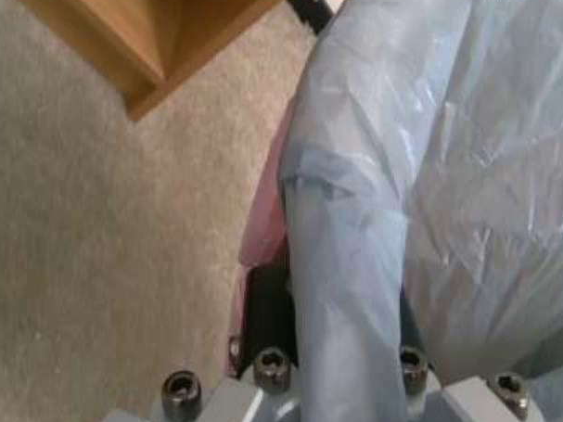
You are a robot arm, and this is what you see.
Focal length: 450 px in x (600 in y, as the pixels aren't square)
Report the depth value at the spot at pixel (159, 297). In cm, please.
47.4 centimetres

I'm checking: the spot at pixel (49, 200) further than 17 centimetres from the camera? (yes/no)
yes

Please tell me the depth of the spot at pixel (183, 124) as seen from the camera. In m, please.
0.544 metres

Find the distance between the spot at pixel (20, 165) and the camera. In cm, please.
38.9 centimetres

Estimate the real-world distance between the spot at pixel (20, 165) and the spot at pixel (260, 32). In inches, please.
16.1 inches

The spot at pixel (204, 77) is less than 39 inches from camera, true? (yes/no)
yes

